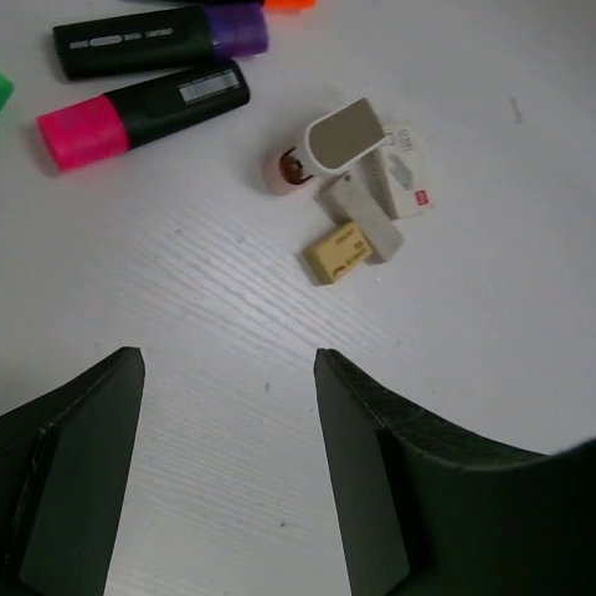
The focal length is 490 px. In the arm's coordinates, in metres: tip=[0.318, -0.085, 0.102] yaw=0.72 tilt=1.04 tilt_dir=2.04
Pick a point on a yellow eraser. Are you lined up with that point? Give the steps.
Yellow eraser: pixel (344, 248)
Spot straight below the gripper: (158, 355)
Offset right in the picture ≈ 0.098 m
Offset up in the picture ≈ 0.057 m
Picture right, in the arm's axes = (cos(yaw), sin(yaw)) = (cos(0.72), sin(0.72)) = (0.752, 0.659)
Picture up, in the arm's axes = (-sin(yaw), cos(yaw)) = (-0.659, 0.752)
Move = offset right × picture right + offset up × picture up = 0.098 × (0.752, 0.659) + 0.057 × (-0.659, 0.752) = (0.036, 0.107) m
Target = tip + move = (0.318, -0.085) + (0.036, 0.107) = (0.354, 0.022) m
Distance to move = √(0.036² + 0.107²) = 0.113 m
Lined up (within 0.02 m)? 0.113 ≥ 0.02, so no
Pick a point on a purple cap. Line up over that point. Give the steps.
Purple cap: pixel (239, 27)
Spot straight below the gripper: (158, 355)
Offset right in the picture ≈ 0.033 m
Offset up in the picture ≈ 0.163 m
Picture right, in the arm's axes = (cos(yaw), sin(yaw)) = (cos(0.72), sin(0.72)) = (0.752, 0.659)
Picture up, in the arm's axes = (-sin(yaw), cos(yaw)) = (-0.659, 0.752)
Move = offset right × picture right + offset up × picture up = 0.033 × (0.752, 0.659) + 0.163 × (-0.659, 0.752) = (-0.083, 0.144) m
Target = tip + move = (0.318, -0.085) + (-0.083, 0.144) = (0.235, 0.059) m
Distance to move = √((-0.083)² + 0.144²) = 0.166 m
Lined up already (within 0.02 m)? 0.166 ≥ 0.02, so no
